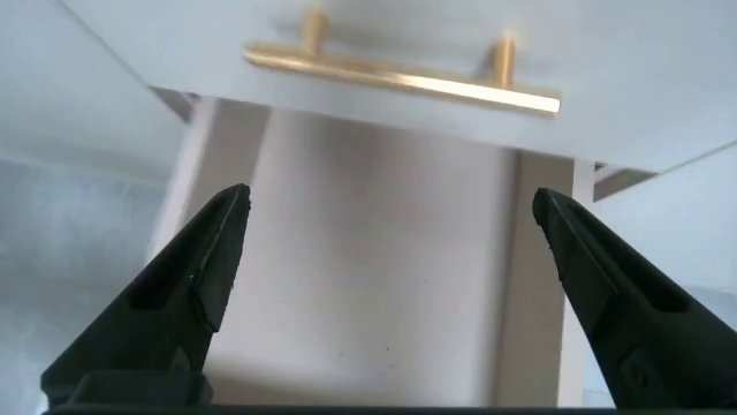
How far does the camera sit from the spot at (561, 74), in millimetres? Say it as you would aloud.
Answer: one hundred eighty-four millimetres
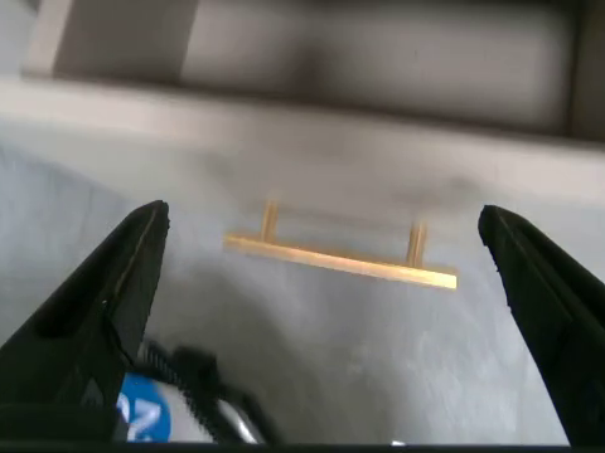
How far does the camera sit from the spot at (28, 243), in millimetres? Say it as you would aloud.
Answer: seven hundred forty-six millimetres
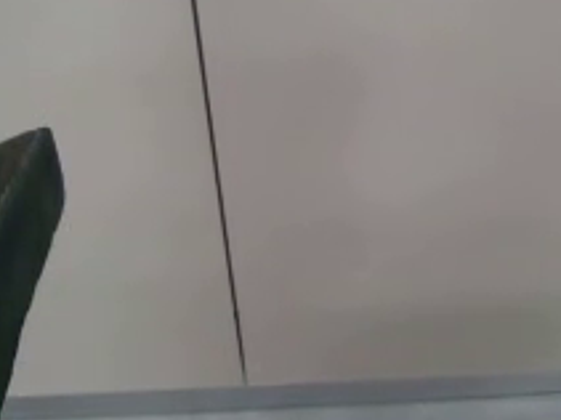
How far does the camera sit from the spot at (357, 216), in millimetres? Say it as you would aloud.
Answer: six hundred nine millimetres
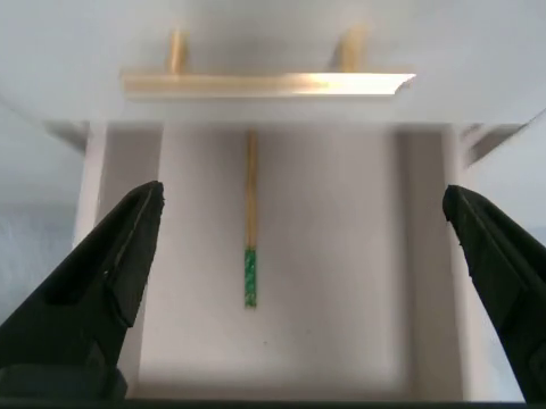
How far does the camera sit from the spot at (338, 343), in millimetres? Say it as you would aloud.
Answer: four hundred forty-five millimetres
